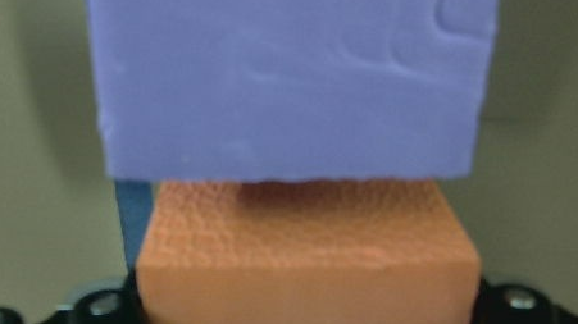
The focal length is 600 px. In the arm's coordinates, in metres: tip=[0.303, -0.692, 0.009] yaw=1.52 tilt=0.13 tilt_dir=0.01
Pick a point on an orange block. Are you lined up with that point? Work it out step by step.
Orange block: at (309, 292)
Spot straight below the gripper: (295, 238)
Gap right in the picture ≈ -0.001 m
Gap up in the picture ≈ 0.021 m, ignoring height (the point only appears below the landing spot because of the viewpoint)
Picture right, in the arm's axes = (cos(yaw), sin(yaw)) = (cos(1.52), sin(1.52)) = (0.051, 0.999)
Picture up, in the arm's axes = (-sin(yaw), cos(yaw)) = (-0.999, 0.051)
Move = gap right · picture right + gap up · picture up = -0.001 · (0.051, 0.999) + 0.021 · (-0.999, 0.051) = (-0.021, 0.000) m
New position = tip + move = (0.303, -0.692) + (-0.021, 0.000) = (0.282, -0.692) m
Distance to move = √((-0.021)² + 0.000²) = 0.021 m
Lined up (within 0.02 m)? 0.021 ≥ 0.02, so no
